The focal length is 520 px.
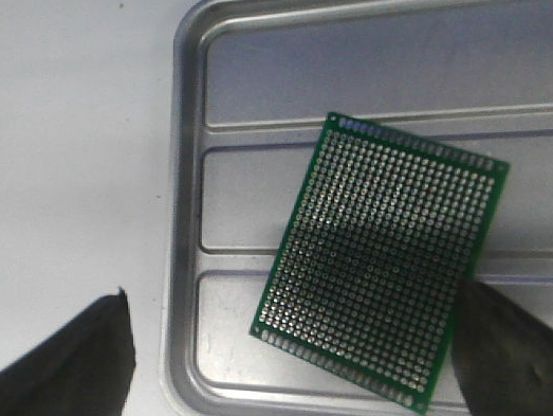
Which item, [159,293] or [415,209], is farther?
[159,293]

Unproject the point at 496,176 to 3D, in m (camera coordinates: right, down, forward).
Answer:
(0.069, -0.010, 0.162)

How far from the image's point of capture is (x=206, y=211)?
0.190m

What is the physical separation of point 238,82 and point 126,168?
5.6 centimetres

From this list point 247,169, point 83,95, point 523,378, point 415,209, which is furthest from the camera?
point 83,95

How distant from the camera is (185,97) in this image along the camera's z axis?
0.634ft

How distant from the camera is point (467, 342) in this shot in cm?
10.8

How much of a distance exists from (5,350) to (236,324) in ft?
0.315

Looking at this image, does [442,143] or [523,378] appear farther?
[442,143]

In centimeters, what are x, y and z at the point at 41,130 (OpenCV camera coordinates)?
(-9.7, -3.2, 21.6)

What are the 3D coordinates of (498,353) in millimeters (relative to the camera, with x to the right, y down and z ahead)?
(40, 26, 95)

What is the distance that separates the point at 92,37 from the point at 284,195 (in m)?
0.108

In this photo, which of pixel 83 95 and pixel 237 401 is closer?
pixel 237 401

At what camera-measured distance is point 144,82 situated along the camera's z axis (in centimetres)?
20.6

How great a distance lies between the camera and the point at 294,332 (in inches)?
6.82

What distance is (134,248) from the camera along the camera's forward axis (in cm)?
19.9

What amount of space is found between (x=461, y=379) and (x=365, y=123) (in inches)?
3.55

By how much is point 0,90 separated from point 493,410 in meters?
0.221

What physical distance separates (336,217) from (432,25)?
0.240ft

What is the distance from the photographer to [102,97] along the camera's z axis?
0.211 metres

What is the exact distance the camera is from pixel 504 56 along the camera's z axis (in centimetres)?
16.8

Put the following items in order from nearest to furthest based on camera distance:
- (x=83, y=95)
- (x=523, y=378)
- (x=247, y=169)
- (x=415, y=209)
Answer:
(x=523, y=378)
(x=415, y=209)
(x=247, y=169)
(x=83, y=95)

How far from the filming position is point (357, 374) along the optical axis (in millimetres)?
166
